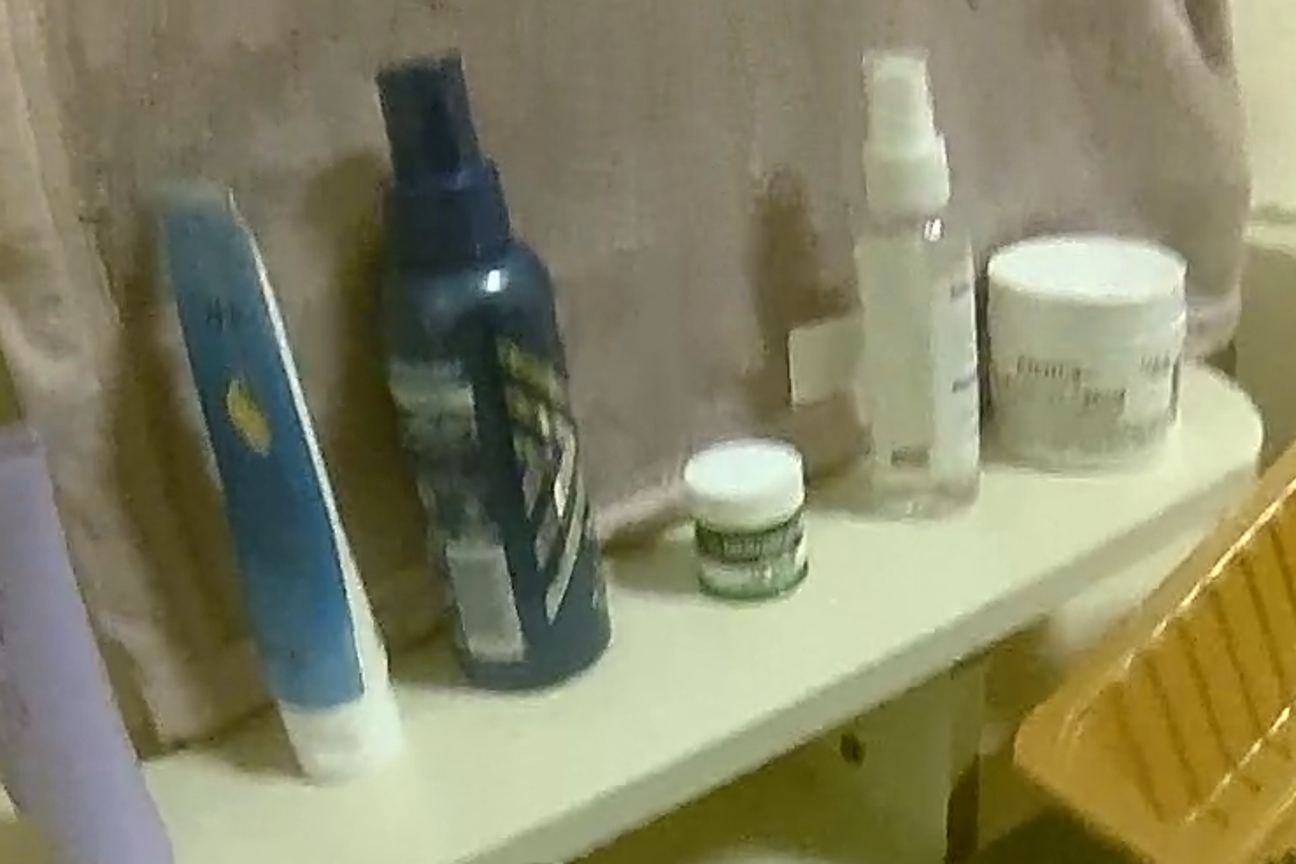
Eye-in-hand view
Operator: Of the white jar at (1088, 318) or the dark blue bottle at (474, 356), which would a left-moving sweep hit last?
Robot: The dark blue bottle
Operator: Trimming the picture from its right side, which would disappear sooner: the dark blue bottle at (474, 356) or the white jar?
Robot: The white jar
